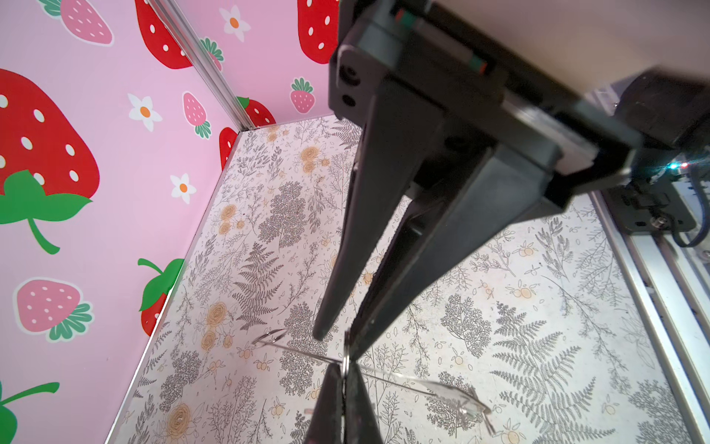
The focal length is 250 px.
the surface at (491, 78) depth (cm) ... 7.2
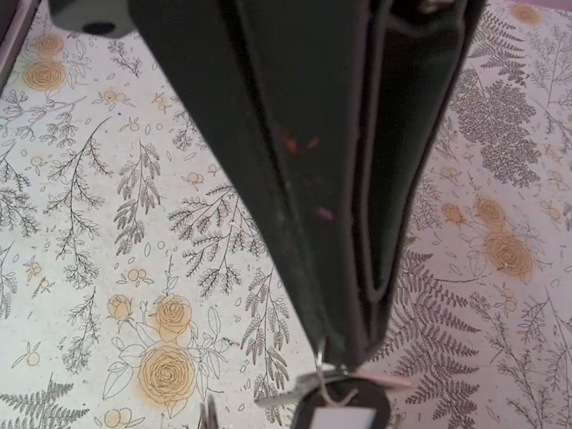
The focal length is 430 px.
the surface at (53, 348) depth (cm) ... 26.7
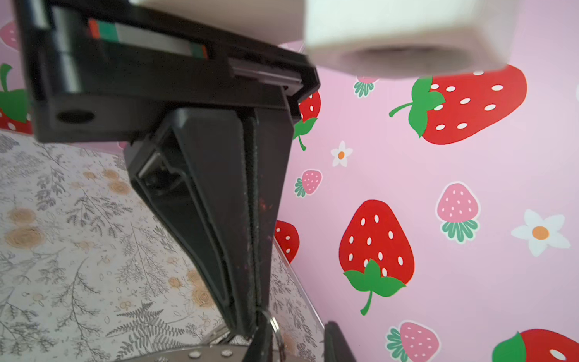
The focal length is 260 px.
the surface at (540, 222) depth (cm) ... 37.7
